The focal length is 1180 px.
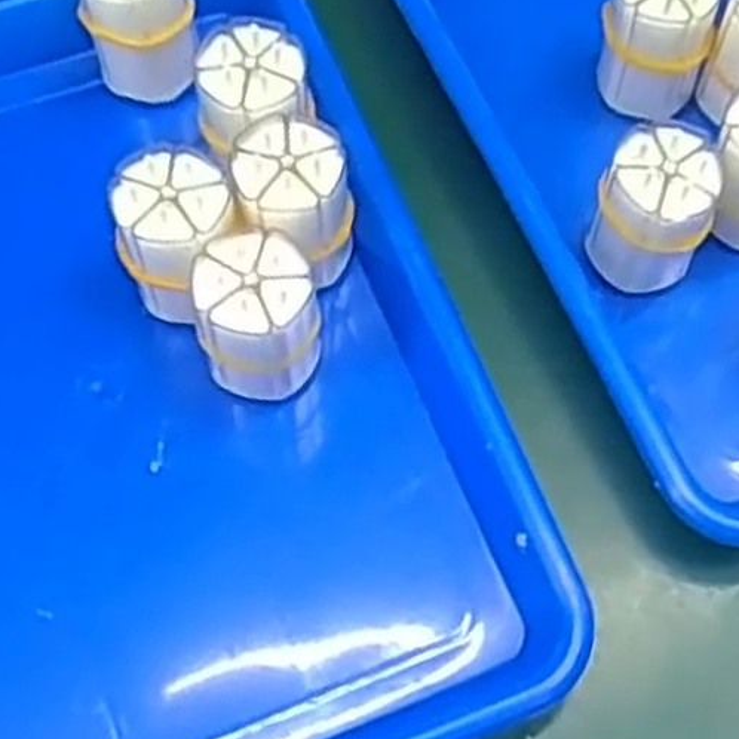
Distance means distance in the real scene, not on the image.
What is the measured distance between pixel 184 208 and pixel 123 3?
0.310ft

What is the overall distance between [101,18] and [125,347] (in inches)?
4.72

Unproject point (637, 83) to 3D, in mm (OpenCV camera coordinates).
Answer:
(105, -112, 463)

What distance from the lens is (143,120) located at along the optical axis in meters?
0.500

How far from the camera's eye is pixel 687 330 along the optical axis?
0.442 meters

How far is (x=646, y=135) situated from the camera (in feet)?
1.324

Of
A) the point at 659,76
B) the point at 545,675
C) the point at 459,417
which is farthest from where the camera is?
the point at 659,76

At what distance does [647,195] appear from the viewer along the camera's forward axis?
0.396 meters

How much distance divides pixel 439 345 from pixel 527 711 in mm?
131

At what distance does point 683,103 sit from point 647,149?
0.083m

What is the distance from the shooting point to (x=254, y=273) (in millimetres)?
385

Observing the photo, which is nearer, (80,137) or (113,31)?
(113,31)

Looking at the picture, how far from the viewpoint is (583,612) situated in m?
0.370

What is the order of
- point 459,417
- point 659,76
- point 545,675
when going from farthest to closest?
point 659,76, point 459,417, point 545,675

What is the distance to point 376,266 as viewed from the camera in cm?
44.5

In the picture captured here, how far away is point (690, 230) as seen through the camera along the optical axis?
406 mm

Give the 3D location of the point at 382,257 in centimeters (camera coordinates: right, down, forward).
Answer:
(0.5, -4.1, 44.2)

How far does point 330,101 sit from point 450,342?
0.356 ft

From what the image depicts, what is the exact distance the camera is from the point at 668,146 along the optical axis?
402mm

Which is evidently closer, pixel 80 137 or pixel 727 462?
pixel 727 462

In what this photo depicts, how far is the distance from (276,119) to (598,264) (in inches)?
5.16

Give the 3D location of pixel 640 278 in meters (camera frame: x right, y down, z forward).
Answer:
(0.102, -0.034, 0.441)
